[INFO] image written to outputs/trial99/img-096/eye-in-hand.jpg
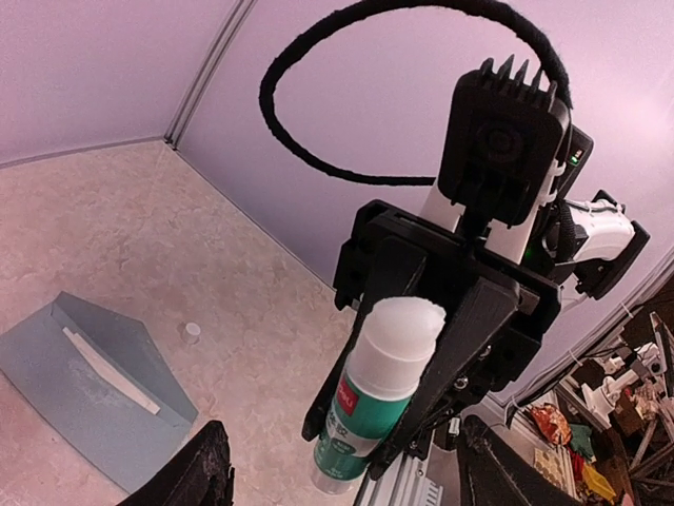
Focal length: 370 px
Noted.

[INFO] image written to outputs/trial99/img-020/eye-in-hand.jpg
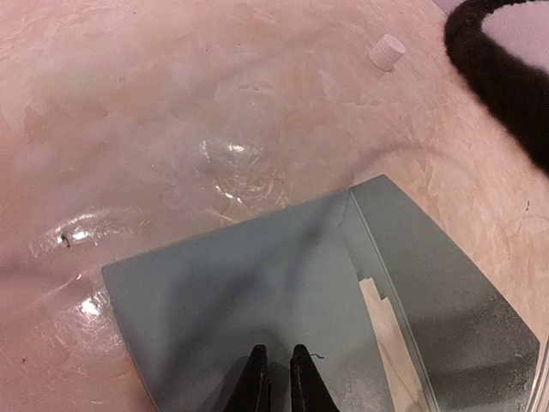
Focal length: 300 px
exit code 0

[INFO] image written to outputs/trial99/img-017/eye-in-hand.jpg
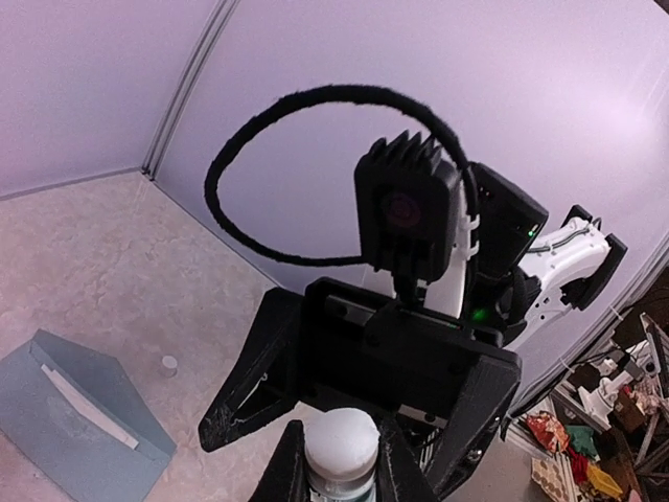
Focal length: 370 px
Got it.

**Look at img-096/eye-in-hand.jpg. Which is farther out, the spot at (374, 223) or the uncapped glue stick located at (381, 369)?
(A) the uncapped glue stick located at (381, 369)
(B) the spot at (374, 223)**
B

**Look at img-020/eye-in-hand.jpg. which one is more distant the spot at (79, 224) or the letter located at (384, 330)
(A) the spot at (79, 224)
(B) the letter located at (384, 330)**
B

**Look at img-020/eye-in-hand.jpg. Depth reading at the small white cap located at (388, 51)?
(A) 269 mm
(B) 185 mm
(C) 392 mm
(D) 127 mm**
B

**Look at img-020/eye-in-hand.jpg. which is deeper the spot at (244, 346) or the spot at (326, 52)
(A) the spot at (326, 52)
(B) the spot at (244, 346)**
A

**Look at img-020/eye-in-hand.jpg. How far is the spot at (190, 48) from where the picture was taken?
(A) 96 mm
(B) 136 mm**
B

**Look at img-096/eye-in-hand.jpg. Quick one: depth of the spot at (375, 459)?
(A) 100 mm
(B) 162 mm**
A

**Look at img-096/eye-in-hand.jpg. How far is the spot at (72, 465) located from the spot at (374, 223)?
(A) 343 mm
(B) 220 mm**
A

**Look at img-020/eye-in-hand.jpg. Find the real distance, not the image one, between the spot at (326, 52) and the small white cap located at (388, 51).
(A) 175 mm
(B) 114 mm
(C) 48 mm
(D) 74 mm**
C

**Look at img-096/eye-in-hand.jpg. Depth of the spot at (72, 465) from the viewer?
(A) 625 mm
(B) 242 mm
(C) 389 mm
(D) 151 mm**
B

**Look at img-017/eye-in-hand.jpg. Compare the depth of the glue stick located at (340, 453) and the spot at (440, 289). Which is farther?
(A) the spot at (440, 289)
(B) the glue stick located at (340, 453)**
A

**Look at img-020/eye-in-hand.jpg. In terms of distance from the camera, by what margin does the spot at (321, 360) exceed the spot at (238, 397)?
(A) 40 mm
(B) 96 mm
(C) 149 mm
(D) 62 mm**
A

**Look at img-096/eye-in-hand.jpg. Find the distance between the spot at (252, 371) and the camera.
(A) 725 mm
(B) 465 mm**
B

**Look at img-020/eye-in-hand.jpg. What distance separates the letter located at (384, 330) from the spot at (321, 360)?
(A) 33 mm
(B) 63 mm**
A

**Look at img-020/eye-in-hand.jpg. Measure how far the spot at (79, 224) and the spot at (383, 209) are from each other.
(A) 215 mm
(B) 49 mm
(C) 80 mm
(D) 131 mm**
D

